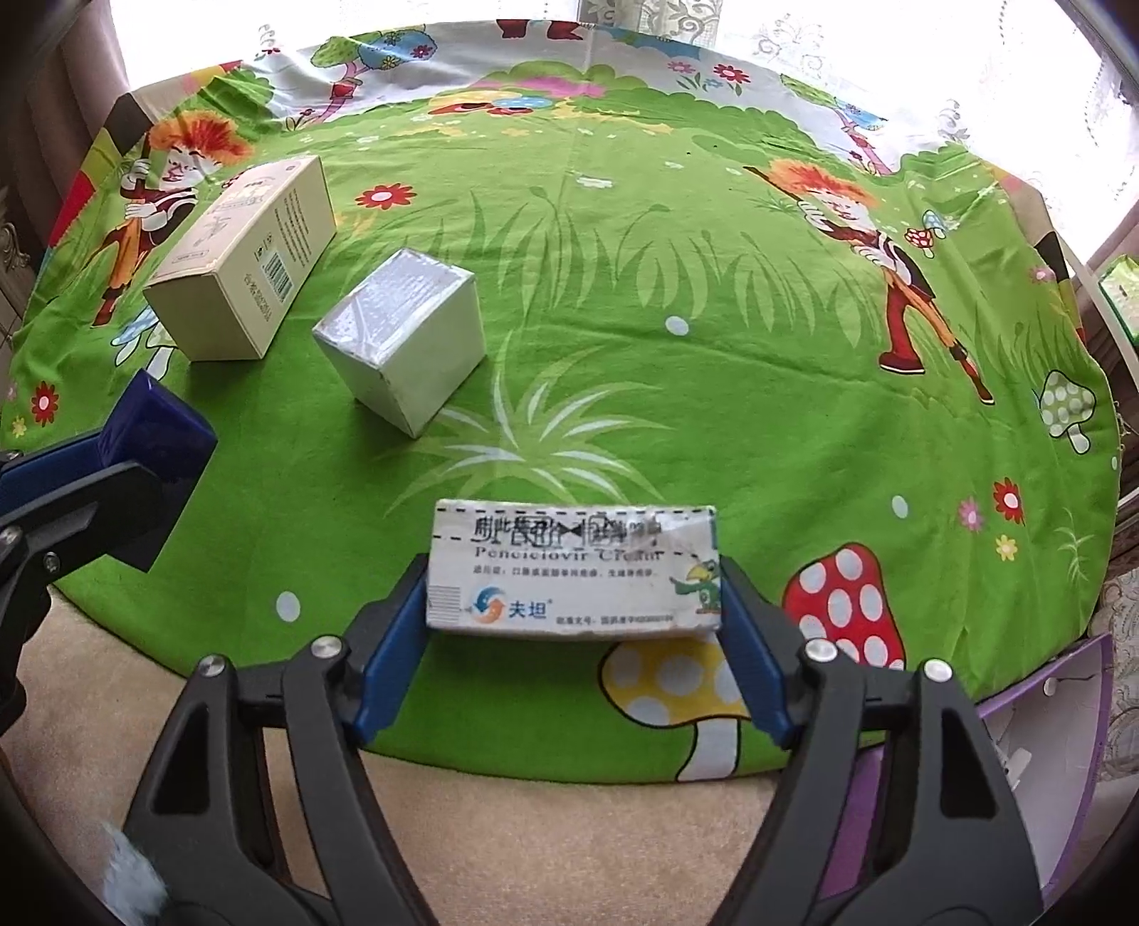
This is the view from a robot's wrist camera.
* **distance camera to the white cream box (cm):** 10
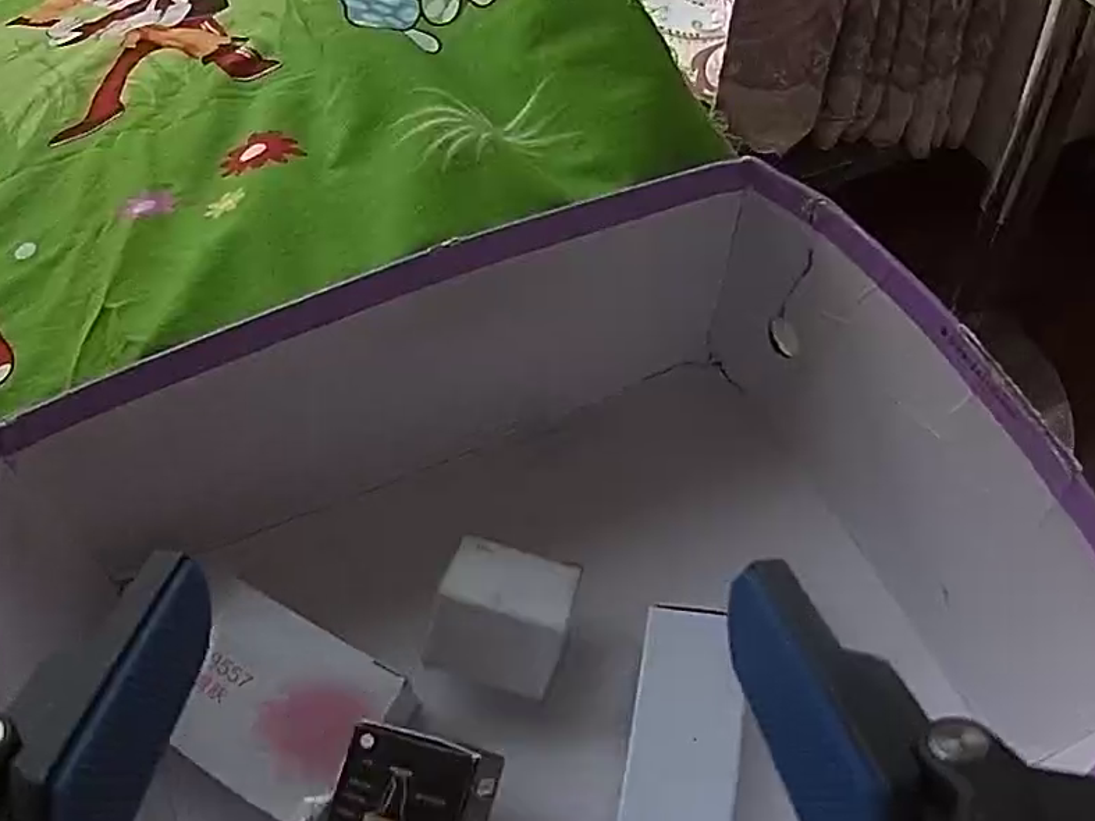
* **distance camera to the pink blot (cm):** 25
